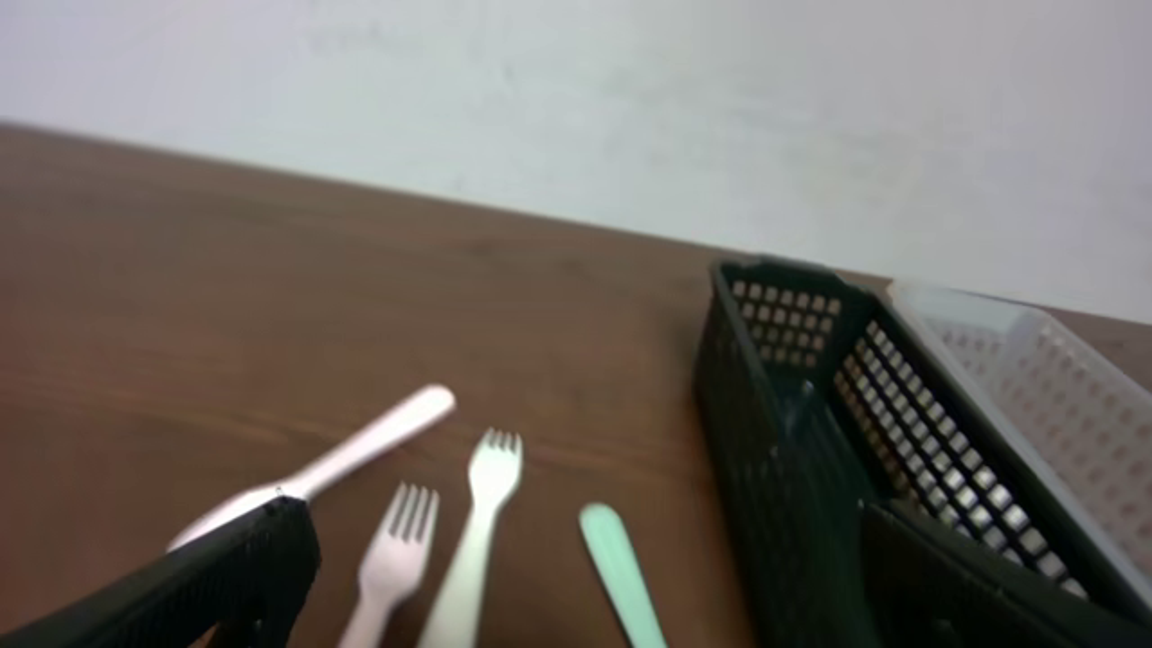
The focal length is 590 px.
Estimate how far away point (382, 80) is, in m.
0.54
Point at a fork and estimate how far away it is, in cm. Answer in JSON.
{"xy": [393, 564], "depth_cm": 25.8}
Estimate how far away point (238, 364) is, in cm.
34.3
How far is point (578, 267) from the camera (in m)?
0.54
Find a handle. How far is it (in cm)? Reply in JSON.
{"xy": [429, 404], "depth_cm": 34.5}
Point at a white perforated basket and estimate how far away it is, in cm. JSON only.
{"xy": [1066, 407], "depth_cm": 39.3}
